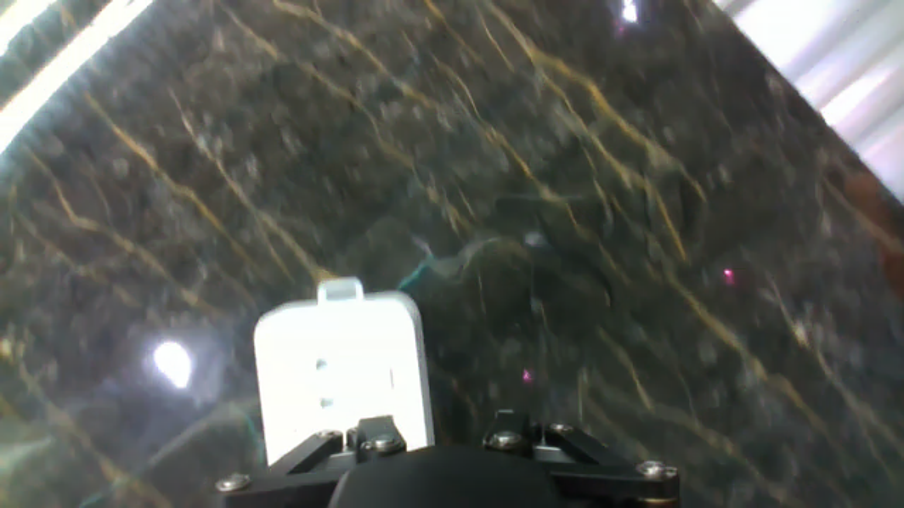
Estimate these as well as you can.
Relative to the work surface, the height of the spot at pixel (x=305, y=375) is 2.7cm.
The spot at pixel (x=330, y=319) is 2.7cm above the work surface.
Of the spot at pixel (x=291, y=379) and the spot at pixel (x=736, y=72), the spot at pixel (x=736, y=72) is lower.
